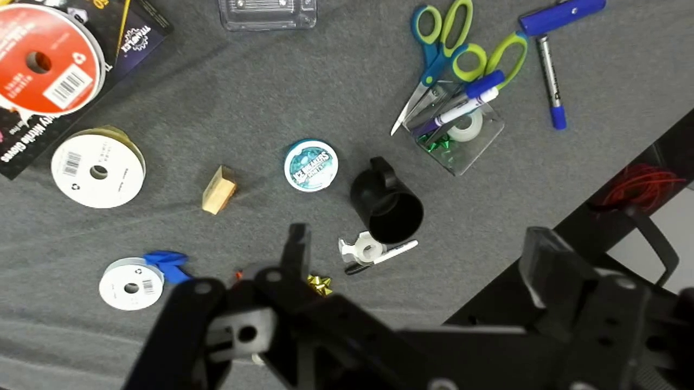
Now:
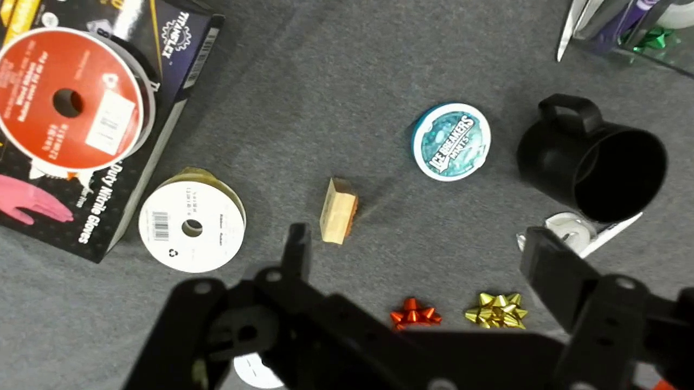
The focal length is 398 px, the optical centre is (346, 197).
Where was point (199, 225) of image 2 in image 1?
[105, 171]
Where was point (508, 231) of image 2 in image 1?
[334, 234]
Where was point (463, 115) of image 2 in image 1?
[323, 150]
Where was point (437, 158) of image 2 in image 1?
[299, 173]
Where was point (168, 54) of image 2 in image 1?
[125, 49]
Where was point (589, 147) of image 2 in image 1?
[384, 195]
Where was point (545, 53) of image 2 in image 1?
[384, 128]
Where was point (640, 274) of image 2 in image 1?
[410, 283]
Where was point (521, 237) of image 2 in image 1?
[341, 241]
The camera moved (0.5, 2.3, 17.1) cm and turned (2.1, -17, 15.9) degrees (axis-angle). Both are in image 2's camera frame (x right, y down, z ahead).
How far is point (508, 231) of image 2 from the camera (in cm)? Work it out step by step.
Match in image 1: (334, 234)
Lens distortion: small
With the camera's turn undone = (334, 234) rotated by (-2.1, 17, -15.9) degrees = (467, 236)
Disparity in x = 467 - 508 = -41 px
Pixels from centre = 467 - 346 = 121 px
Depth = (focal length * move right - pixels from centre * move ahead) / disparity = (398 * 0.5 - 121 * 17.1) / (-41) = (199 - 2069.1) / (-41) = -1870.1 / (-41) = 45.6 cm
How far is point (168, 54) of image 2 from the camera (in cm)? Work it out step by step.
Match in image 1: (125, 49)
Lens distortion: small
With the camera's turn undone = (125, 49) rotated by (-2.1, 17, -15.9) degrees = (236, 124)
Disparity in y = 124 - 54 = 70 px
Pixels from centre = 124 - 197 = -73 px
Depth = (focal length * move down - pixels from centre * move ahead) / disparity = (398 * 2.3 - (-73) * 17.1) / 70 = (915.4 - (-1248.3)) / 70 = 2163.7 / 70 = 30.9 cm
